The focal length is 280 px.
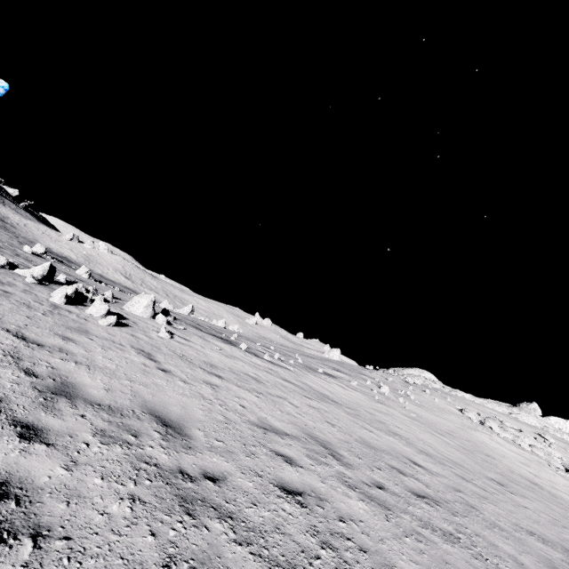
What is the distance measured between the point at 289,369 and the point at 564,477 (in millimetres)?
19321

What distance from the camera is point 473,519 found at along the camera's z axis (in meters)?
6.83

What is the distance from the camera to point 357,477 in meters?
6.19

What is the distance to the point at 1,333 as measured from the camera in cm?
561

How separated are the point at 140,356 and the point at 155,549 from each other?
5.94 metres

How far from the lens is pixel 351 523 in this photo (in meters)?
4.41

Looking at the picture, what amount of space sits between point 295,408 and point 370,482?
133 inches

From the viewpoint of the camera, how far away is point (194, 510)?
10.8ft

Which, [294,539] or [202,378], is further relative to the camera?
[202,378]

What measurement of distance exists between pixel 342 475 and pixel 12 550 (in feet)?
17.8

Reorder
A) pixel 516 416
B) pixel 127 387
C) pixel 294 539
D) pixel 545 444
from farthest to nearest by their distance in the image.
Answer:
1. pixel 516 416
2. pixel 545 444
3. pixel 127 387
4. pixel 294 539

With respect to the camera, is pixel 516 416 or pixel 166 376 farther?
pixel 516 416

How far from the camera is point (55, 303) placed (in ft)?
31.8

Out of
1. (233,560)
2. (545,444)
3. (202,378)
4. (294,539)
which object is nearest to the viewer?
(233,560)

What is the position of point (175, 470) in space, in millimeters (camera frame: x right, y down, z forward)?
(-1466, 2508, 3830)

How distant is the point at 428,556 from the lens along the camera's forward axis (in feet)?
14.5

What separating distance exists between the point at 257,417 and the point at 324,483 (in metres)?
2.32

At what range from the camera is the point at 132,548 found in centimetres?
255

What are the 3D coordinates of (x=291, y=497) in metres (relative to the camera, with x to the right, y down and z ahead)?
(0.10, 3.28, 4.39)

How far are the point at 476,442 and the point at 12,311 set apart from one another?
75.0 ft

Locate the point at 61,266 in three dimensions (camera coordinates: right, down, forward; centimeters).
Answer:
(-2389, -195, 3052)

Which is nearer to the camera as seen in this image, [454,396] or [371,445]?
[371,445]

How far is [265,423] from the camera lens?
6910 millimetres
